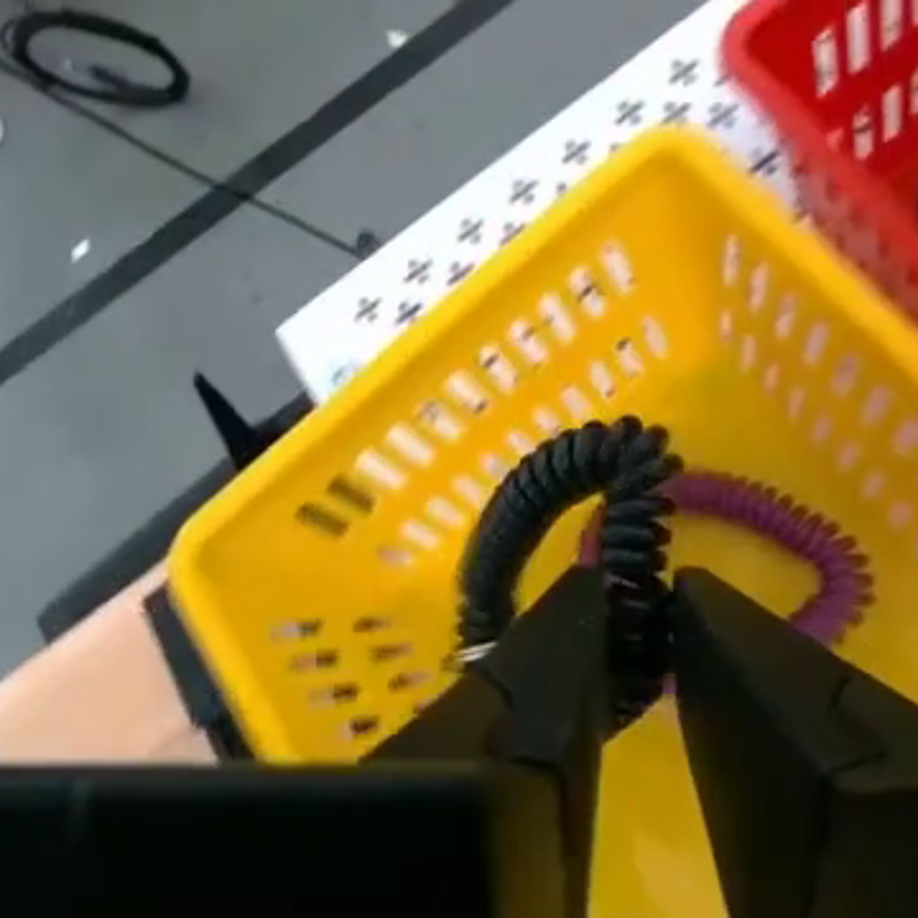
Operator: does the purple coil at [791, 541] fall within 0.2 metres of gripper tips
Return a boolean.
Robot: true
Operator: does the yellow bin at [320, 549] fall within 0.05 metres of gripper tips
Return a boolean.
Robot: false
